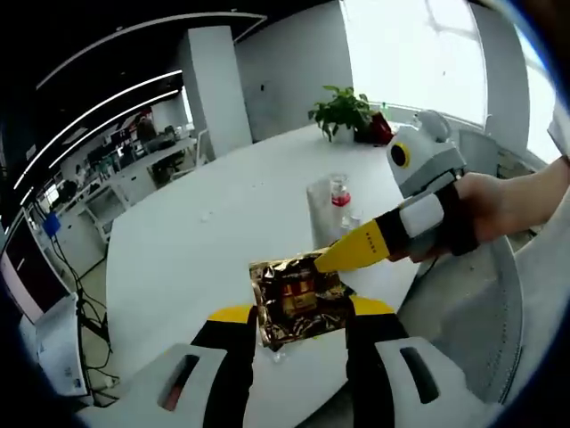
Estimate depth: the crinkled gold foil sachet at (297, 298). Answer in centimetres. About 11.6 centimetres from the camera.
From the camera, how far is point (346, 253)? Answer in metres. It's 0.125 metres away.
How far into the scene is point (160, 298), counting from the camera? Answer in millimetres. I'd estimate 346 millimetres.
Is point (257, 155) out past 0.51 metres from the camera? yep
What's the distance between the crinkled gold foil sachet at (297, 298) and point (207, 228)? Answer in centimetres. Looks like 50.1 centimetres.
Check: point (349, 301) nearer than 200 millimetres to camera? yep
